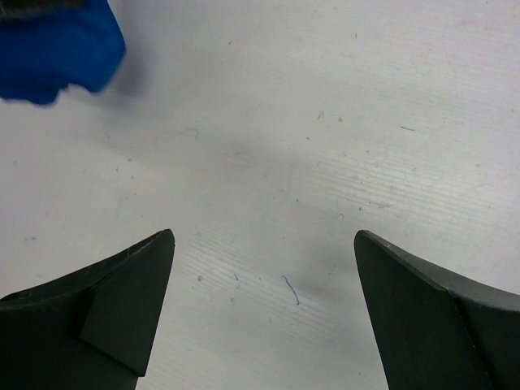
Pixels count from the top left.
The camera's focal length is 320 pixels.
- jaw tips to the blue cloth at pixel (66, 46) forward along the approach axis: 13 centimeters
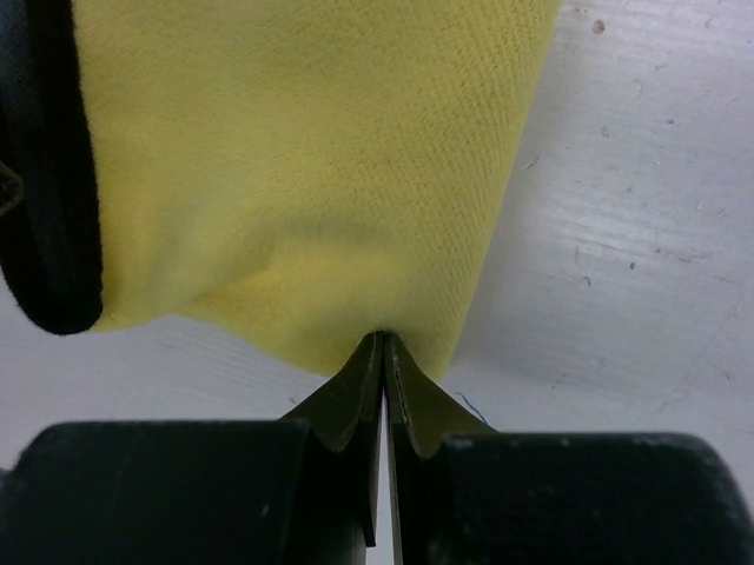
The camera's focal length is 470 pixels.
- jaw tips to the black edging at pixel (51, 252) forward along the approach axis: 2 centimeters
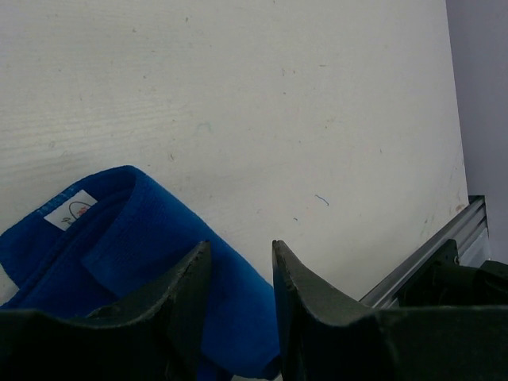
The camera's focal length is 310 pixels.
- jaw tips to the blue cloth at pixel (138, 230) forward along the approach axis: 1 centimeter
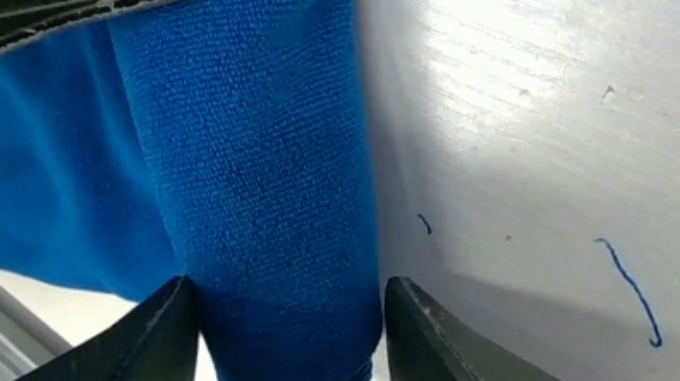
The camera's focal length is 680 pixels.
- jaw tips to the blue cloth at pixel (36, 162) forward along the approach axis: 7 centimeters
